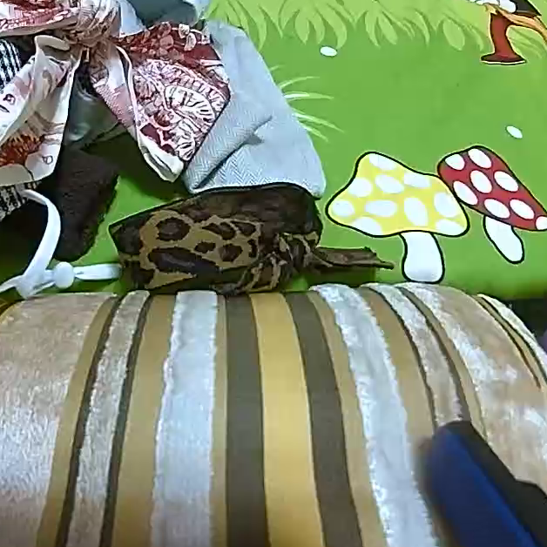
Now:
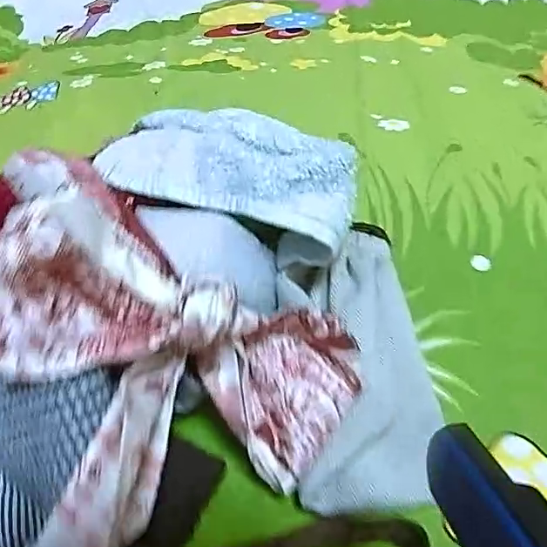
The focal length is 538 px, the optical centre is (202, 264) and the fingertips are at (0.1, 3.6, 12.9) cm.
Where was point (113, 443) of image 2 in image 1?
[25, 87]
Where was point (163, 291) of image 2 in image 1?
out of view
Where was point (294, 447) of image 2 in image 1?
[177, 134]
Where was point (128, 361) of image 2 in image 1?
[36, 38]
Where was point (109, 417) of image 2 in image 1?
[21, 73]
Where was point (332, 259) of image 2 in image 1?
[196, 18]
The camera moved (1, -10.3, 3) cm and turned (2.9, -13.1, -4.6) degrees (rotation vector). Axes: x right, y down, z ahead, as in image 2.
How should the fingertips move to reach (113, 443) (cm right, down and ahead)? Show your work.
In image 1: (25, 87)
Lens distortion: too large to triangulate
Estimated depth ~ 14.3 cm
Right of the camera ~ -2.5 cm
Down from the camera ~ 5.0 cm
From the fingertips = (right, down, depth) - fingertips = (-2.5, 5.0, 14.3) - (0.1, 3.6, 12.9) = (-2.6, 1.4, 1.4) cm
Between the fingers? maybe
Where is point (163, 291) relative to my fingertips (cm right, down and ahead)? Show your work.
In image 1: out of view, so can't triangulate
Estimated depth ~ 15.7 cm
Right of the camera = (x - centre x) * depth / focal length = (163 - 202) * 15.7 / 538 = -1.1 cm
Down from the camera = (y - centre y) * depth / focal length = (291 - 264) * 15.7 / 538 = 0.8 cm
From the fingertips = (right, down, depth) - fingertips = (-1.1, 0.8, 15.7) - (0.1, 3.6, 12.9) = (-1.2, -2.8, 2.8) cm
Between the fingers? no
